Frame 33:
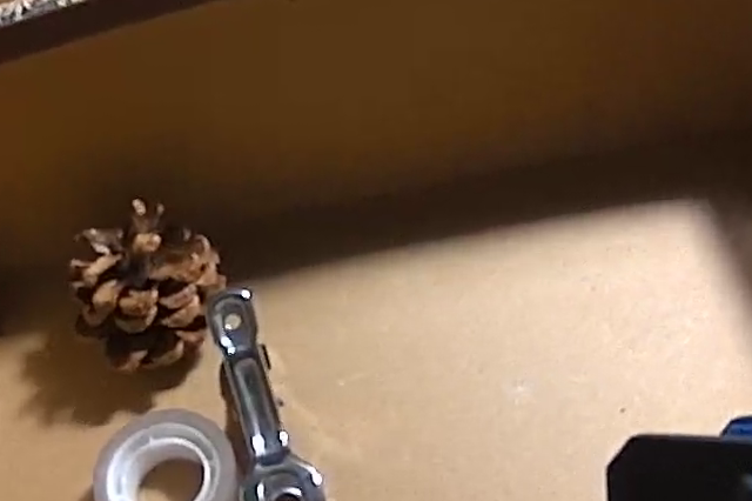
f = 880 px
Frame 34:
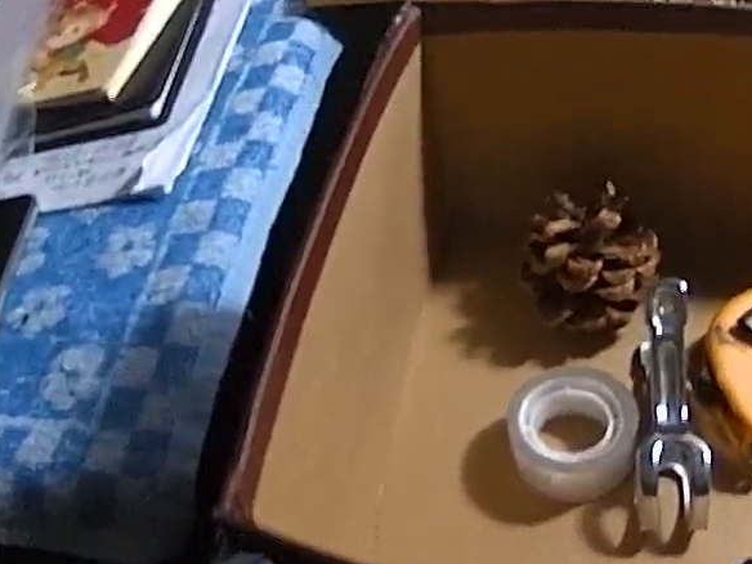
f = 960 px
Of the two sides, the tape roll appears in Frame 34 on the right.
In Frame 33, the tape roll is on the left.
